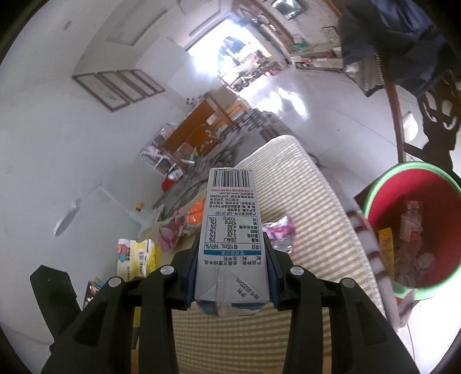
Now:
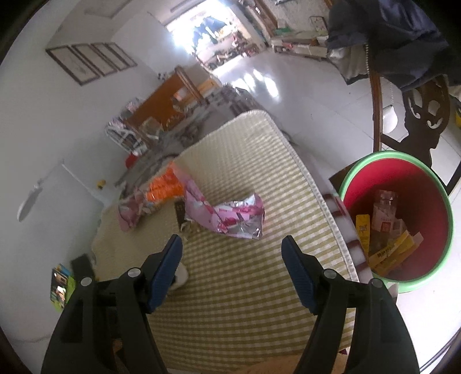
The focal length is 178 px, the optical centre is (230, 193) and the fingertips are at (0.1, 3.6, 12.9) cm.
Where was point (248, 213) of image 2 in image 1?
[281, 232]
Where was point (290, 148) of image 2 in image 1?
[317, 171]
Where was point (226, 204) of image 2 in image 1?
[262, 225]
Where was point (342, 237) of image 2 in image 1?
[363, 250]
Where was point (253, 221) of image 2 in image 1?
[285, 240]
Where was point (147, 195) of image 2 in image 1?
[188, 218]
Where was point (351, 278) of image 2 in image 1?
[368, 286]
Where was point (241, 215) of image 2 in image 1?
[274, 235]
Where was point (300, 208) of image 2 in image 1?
[326, 226]
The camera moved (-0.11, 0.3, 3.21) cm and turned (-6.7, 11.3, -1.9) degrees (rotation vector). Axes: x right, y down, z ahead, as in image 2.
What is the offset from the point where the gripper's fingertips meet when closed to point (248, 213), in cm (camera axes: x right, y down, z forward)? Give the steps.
In image 1: (281, 232)
Lens distortion: small
Without the rotation = (281, 232) rotated by (6.7, -11.3, 1.9) degrees = (243, 211)
Shift in x = 243 − 248 = -5 px, too small to triangulate
Depth ≈ 24.1 cm
Right of the camera = (x − centre x) × depth ÷ focal length = (248 − 230) × 24.1 ÷ 178 = 2.4 cm
Down from the camera = (y − centre y) × depth ÷ focal length = (213 − 193) × 24.1 ÷ 178 = 2.7 cm
From the fingertips = (right, down, depth) − fingertips = (2.4, 2.7, 24.1) − (0.1, 3.6, 12.9) = (2.3, -0.9, 11.2) cm
Between the fingers? no
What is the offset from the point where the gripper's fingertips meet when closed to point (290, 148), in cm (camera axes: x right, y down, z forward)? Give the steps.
In image 1: (317, 171)
Lens distortion: too large to triangulate
Depth ≈ 27.3 cm
Right of the camera ≈ 9.8 cm
Down from the camera ≈ -7.4 cm
From the fingertips = (right, down, depth) − fingertips = (9.8, -7.4, 27.3) − (0.1, 3.6, 12.9) = (9.7, -11.0, 14.4) cm
Between the fingers? no
